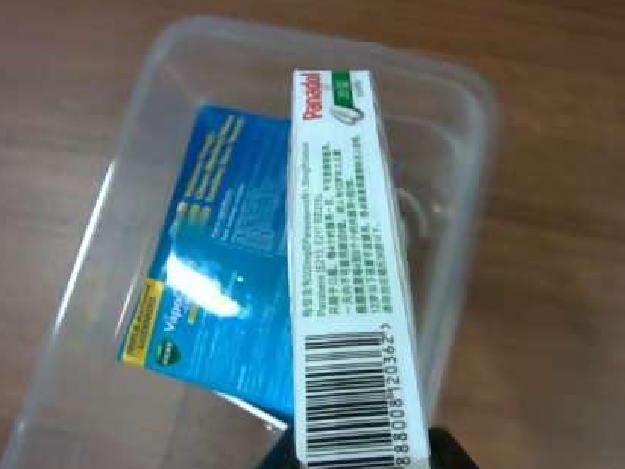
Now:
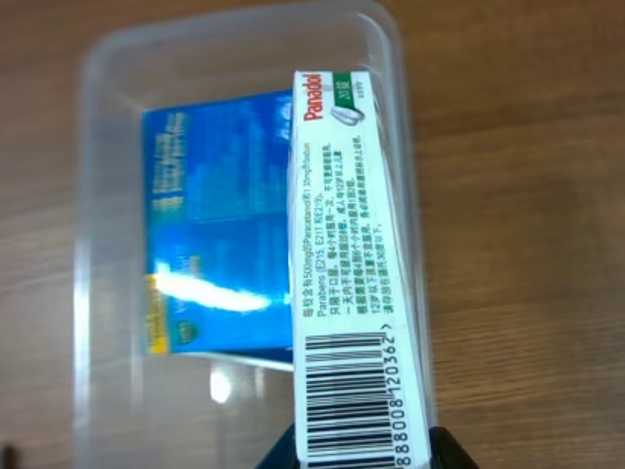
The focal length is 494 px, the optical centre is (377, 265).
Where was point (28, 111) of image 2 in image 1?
[88, 48]
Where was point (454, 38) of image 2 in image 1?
[542, 122]
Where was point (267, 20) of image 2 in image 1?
[363, 59]
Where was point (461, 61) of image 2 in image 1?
[542, 148]
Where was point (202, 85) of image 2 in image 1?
[272, 98]
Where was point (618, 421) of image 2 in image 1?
out of view
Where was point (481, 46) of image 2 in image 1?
[568, 139]
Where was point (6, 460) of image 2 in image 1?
out of view
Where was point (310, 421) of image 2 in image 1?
on the gripper
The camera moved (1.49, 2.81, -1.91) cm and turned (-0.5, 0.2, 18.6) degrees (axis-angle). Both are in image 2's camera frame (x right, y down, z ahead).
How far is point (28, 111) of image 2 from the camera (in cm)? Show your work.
In image 1: (88, 48)
Lens distortion: small
Corrected for the turn = (88, 48) rotated by (0.5, -0.2, -18.6) degrees = (30, 147)
Parallax in y = 147 - 111 = 36 px
Pixels from centre = 147 - 265 = -118 px
Depth = (focal length * move down - pixels from centre * move ahead) / parallax = (494 * 2.81 - (-118) * (-1.91)) / 36 = (1388.14 - 225.38) / 36 = 1162.76 / 36 = 32.3 cm
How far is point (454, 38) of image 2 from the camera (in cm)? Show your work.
In image 1: (542, 122)
Lens distortion: small
Corrected for the turn = (542, 122) rotated by (0.5, -0.2, -18.6) degrees = (486, 72)
Parallax in y = 72 - 38 = 34 px
Pixels from centre = 72 - 265 = -193 px
Depth = (focal length * move down - pixels from centre * move ahead) / parallax = (494 * 2.81 - (-193) * (-1.91)) / 34 = (1388.14 - 368.63) / 34 = 1019.51 / 34 = 30.0 cm
